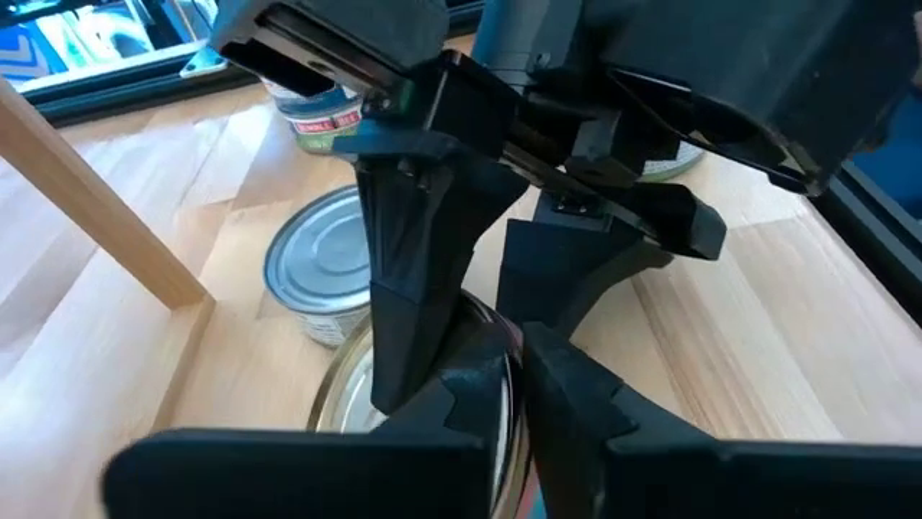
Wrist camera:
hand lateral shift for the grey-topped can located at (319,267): Left 3 in
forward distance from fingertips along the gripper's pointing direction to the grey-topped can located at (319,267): 4 in
